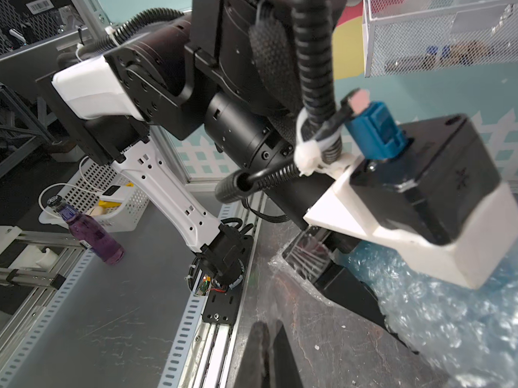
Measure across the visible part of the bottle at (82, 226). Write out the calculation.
Real size ≈ 21.3 cm
Edges: (50, 198), (120, 259)
Size in pixels = √((120 − 50)² + (259 − 198)²) = 93 px
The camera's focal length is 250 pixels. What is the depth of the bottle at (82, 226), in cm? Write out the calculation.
Depth = focal length × real size ÷ size in pixels = 250 × 21.3 ÷ 93 = 57.3 cm
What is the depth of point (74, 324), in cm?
57.6
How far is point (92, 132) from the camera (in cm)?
33.4
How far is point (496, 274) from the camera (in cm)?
8.4
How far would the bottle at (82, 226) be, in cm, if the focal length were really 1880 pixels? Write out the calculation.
Depth = focal length × real size ÷ size in pixels = 1880 × 21.3 ÷ 93 = 430.6 cm
